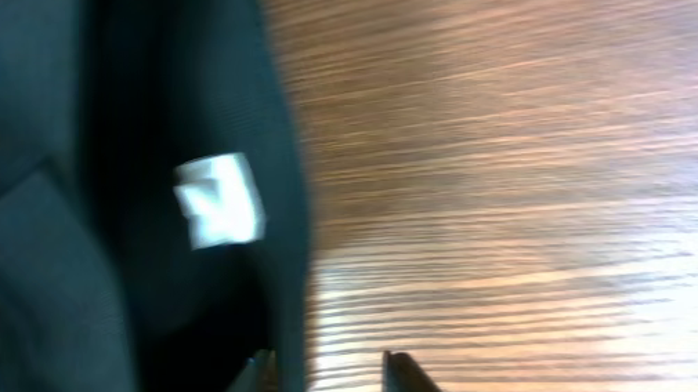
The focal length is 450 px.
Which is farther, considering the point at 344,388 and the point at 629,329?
the point at 344,388

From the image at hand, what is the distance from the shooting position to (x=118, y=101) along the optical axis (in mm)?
155

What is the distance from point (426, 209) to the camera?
16.9cm

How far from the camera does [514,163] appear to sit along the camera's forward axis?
15.8 cm

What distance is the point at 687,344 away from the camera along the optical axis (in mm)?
164

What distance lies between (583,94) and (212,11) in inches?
5.01

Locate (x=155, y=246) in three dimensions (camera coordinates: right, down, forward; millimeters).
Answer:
(-68, 18, 156)

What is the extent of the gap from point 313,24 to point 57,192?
10.3 centimetres

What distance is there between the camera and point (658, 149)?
0.487ft

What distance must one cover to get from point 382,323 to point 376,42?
4.35 inches

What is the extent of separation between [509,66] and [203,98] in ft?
0.339

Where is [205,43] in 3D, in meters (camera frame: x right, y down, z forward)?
(-0.049, -0.052, 0.153)

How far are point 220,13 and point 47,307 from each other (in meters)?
0.118

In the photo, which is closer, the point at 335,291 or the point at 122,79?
the point at 122,79

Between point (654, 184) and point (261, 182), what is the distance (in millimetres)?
133

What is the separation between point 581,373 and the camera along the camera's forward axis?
0.175 meters

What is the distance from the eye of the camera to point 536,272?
16.7cm

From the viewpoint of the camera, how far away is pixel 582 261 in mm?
163

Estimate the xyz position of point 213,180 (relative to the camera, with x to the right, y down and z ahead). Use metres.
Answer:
(-0.045, -0.005, 0.149)

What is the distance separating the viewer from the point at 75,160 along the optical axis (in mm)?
145

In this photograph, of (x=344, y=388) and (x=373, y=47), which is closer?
(x=373, y=47)
